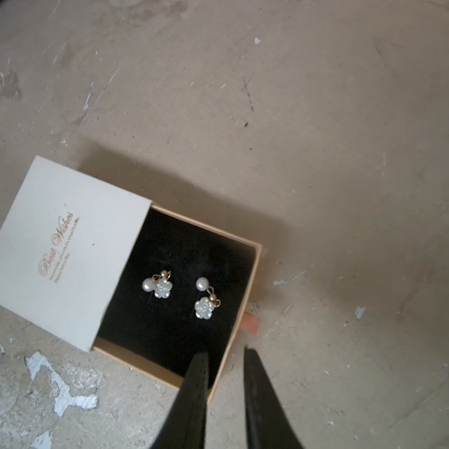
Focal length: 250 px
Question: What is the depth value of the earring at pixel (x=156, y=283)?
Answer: 16.1 cm

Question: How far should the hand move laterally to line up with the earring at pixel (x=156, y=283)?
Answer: 4.4 cm to the left

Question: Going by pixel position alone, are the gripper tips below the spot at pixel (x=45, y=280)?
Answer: yes

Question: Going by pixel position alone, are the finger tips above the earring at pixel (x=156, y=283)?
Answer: no

